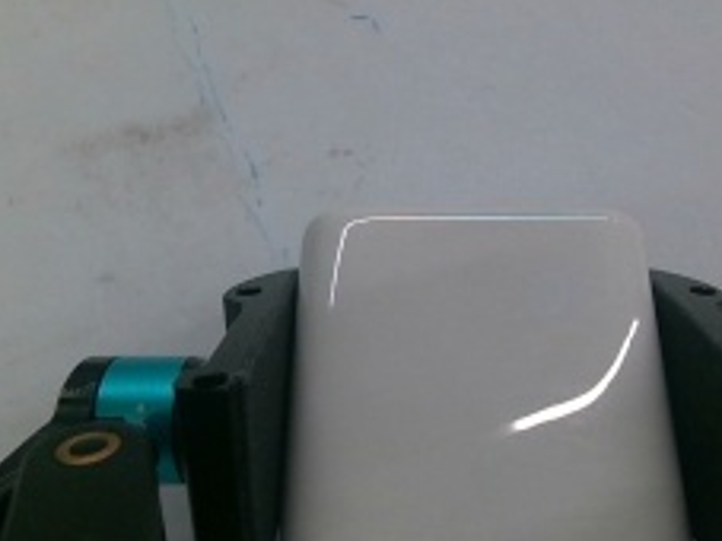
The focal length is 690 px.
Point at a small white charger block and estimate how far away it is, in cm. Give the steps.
Location: (485, 485)
Edge pixels: (295, 404), (667, 407)
Size in the image = sqrt((667 - 295)**2 + (407 - 404)**2) = 372 px
Real size ~ 4.5 cm
Distance = focal length * real size / size in the image = 690 * 4.5 / 372 = 8.3 cm
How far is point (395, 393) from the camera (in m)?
0.083
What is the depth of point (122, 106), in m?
0.136
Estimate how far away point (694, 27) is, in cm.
14.7
